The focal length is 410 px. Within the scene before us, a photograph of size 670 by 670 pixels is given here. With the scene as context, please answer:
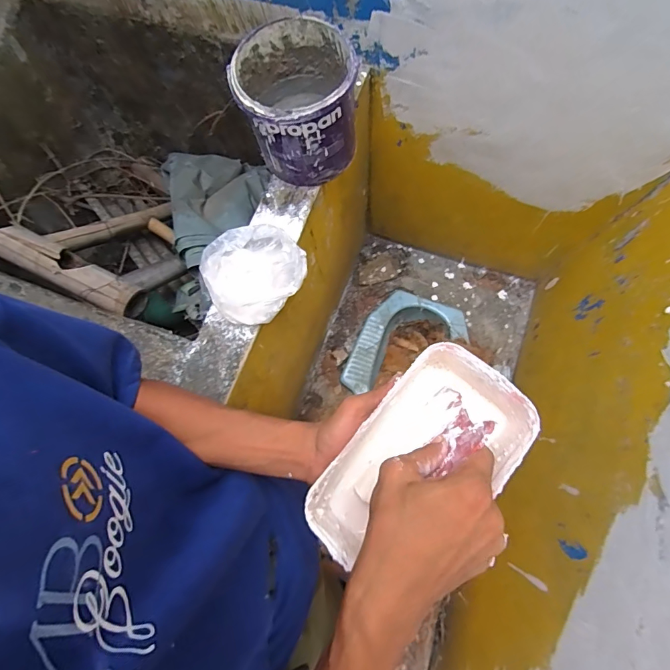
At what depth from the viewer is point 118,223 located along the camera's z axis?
108.3 centimetres

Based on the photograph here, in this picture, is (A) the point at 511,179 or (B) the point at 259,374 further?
(A) the point at 511,179

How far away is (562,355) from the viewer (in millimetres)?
1019

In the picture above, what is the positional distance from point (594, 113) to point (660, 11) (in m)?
0.184

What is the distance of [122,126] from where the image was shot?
4.185 feet

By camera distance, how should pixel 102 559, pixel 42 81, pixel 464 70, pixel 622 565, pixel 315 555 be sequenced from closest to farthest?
pixel 102 559, pixel 315 555, pixel 622 565, pixel 464 70, pixel 42 81

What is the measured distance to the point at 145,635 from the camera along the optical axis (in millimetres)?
263

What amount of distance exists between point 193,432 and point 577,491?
72.6cm

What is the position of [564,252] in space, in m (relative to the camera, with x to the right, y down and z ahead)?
(0.658, -0.243, 1.144)

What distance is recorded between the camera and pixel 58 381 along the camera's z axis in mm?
270

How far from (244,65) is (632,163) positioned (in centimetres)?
75.0

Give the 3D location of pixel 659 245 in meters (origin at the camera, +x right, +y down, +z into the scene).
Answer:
(0.605, -0.170, 0.741)

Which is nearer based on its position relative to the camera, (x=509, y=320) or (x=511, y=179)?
(x=511, y=179)

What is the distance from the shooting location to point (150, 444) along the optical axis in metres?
0.351

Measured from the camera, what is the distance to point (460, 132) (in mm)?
853

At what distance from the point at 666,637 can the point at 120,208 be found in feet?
5.108

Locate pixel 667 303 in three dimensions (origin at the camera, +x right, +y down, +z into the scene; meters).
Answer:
(0.553, -0.055, 0.668)

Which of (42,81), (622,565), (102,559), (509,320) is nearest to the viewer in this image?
(102,559)

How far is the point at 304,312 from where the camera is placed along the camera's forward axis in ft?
3.007

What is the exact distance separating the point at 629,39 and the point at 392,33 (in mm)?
370

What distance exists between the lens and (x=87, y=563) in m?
0.254

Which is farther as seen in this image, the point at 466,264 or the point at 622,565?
the point at 466,264

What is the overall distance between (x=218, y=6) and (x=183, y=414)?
2.640ft
